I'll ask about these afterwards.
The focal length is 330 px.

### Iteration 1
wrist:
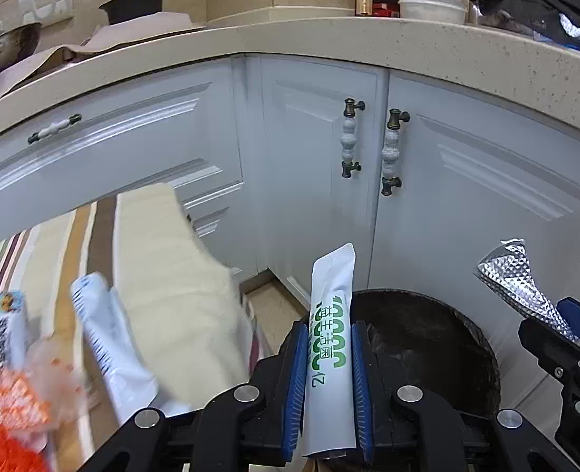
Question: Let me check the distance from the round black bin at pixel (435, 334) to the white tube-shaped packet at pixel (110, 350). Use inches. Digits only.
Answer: 16.3


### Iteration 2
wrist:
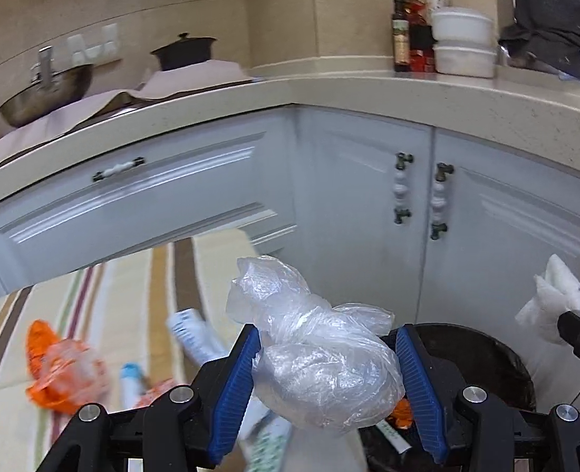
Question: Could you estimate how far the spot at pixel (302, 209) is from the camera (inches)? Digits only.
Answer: 33.2

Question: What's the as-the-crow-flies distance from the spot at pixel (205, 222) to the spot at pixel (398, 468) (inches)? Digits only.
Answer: 24.5

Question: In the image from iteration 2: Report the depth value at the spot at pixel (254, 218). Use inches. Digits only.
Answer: 31.6

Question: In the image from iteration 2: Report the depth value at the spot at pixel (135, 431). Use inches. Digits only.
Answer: 2.7

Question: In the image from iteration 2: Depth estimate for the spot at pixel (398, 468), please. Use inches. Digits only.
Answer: 12.9

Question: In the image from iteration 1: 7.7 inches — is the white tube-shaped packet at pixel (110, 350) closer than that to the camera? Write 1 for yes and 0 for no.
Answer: 1

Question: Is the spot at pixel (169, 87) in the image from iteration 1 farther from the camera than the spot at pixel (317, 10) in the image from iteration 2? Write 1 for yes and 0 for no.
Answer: 0

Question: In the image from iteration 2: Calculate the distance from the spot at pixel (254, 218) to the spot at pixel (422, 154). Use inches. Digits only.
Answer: 18.3

